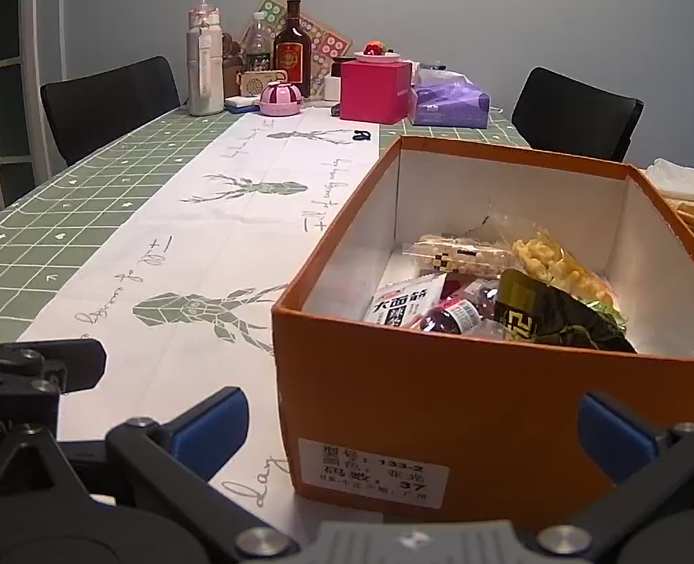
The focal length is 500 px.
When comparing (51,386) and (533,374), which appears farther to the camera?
(533,374)

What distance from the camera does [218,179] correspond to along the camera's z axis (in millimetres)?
672

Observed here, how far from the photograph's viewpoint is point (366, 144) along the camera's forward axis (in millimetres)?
820

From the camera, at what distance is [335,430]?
0.214 metres

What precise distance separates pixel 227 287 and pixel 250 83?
0.888m

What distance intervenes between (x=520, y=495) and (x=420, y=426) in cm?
6.0

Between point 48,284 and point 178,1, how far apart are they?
1044 millimetres

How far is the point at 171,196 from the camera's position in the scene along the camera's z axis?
2.018 ft

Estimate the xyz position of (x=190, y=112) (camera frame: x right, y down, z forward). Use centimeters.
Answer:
(-34.8, -36.3, 104.9)

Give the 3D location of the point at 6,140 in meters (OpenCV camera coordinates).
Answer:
(-1.248, -0.490, 1.513)

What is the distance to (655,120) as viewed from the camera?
45.80 inches

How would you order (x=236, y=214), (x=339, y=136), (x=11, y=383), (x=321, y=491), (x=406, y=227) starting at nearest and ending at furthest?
(x=11, y=383), (x=321, y=491), (x=406, y=227), (x=236, y=214), (x=339, y=136)

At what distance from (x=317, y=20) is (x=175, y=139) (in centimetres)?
53.0

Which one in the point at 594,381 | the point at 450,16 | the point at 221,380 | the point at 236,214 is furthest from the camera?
the point at 450,16

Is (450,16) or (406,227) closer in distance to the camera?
(406,227)

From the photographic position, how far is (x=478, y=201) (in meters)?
0.436

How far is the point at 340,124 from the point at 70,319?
685mm

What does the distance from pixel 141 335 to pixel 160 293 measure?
59 millimetres

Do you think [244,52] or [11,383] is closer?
[11,383]

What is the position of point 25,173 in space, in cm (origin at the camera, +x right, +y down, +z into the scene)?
(-116.8, -37.4, 156.3)

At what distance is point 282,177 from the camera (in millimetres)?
670

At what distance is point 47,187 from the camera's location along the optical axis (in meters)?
0.657

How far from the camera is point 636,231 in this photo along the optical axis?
1.191ft
